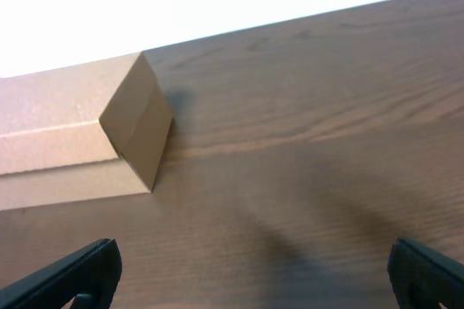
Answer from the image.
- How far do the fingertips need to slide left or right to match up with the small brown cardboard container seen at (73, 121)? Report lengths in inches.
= 6.0 to the left
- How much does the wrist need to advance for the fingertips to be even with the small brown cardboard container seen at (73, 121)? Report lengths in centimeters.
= 15.5
